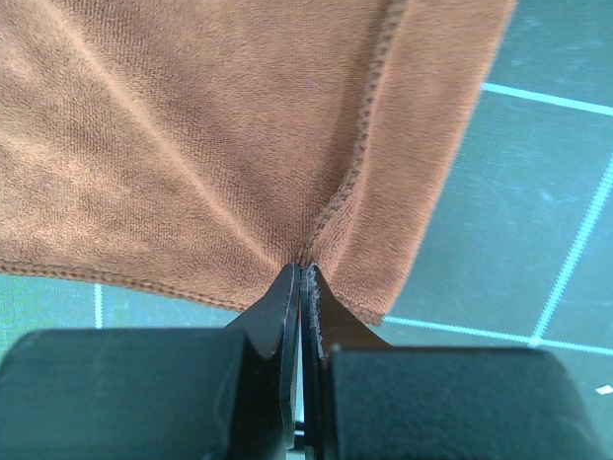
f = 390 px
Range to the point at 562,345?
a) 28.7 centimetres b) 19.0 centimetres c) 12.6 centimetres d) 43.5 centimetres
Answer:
b
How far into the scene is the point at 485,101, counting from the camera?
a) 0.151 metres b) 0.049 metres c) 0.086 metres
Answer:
a
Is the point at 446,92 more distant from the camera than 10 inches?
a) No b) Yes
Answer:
a
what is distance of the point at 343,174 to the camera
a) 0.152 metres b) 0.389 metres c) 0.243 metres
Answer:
a
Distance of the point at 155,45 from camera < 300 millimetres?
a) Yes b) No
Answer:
a
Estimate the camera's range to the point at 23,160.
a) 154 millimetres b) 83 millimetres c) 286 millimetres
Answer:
a
